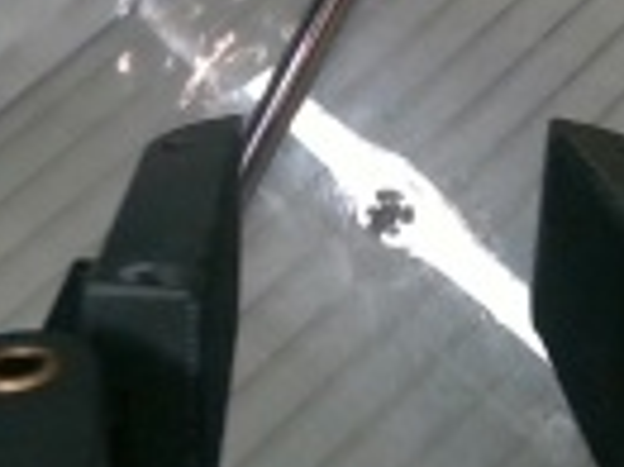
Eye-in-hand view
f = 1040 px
Question: Could you check if the surface at (78,73) is closer to the camera than 90 mm? Return JSON.
Answer: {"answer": false}

Question: Would you say the surface at (388,2) lies more than 400 mm from where the camera is? Return JSON.
Answer: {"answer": false}

Question: How far off is the surface at (164,45) from whoever took this picture? Use mm. Return JSON.
Answer: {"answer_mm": 221}

Question: Between the surface at (150,374) and the surface at (507,416), what's closest to the camera? Return JSON.
Answer: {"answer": "surface at (150,374)"}

Question: What's the distance to the surface at (516,131) from the camera position? Use mm. Return JSON.
Answer: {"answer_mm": 211}

Question: Estimate the true distance between the surface at (150,374) and the surface at (78,73). Use mm. Return JSON.
Answer: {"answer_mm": 155}

